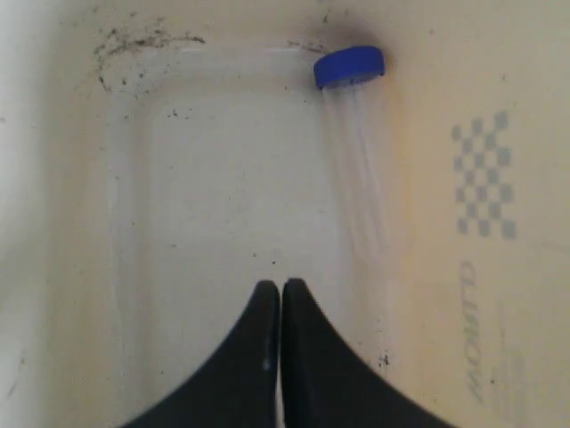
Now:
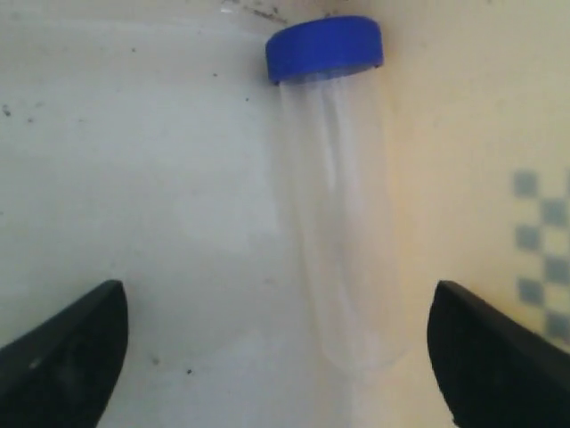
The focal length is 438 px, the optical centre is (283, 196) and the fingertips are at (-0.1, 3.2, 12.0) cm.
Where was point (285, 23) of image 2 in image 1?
[325, 53]
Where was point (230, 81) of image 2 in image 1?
[295, 91]
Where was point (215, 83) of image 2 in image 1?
[287, 93]
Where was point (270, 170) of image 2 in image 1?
[320, 144]
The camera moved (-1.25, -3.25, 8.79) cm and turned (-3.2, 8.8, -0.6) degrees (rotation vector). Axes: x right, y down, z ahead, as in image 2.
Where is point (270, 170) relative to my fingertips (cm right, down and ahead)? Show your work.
Same point in image 1: (320, 144)
Lens distortion: small
With the camera's turn undone = (320, 144) rotated by (3.2, -8.8, 0.6) degrees = (253, 119)
Shift in y = 119 - 170 = -51 px
Pixels from centre = 119 - 196 = -77 px
Depth = (focal length * move down - pixels from centre * move ahead) / shift = (438 * (-3.25) - (-77) * 8.79) / (-51) = (-1423.5 - (-676.83)) / (-51) = -746.67 / (-51) = 14.6 cm
Right of the camera = (x - centre x) * depth / focal length = (270 - 283) * 14.6 / 438 = -0.4 cm
Down from the camera = (y - centre y) * depth / focal length = (170 - 196) * 14.6 / 438 = -0.9 cm
Offset = (right, down, depth) - fingertips = (-0.4, -0.9, 14.6) - (-0.1, 3.2, 12.0) = (-0.3, -4.1, 2.6) cm
Between the fingers? no
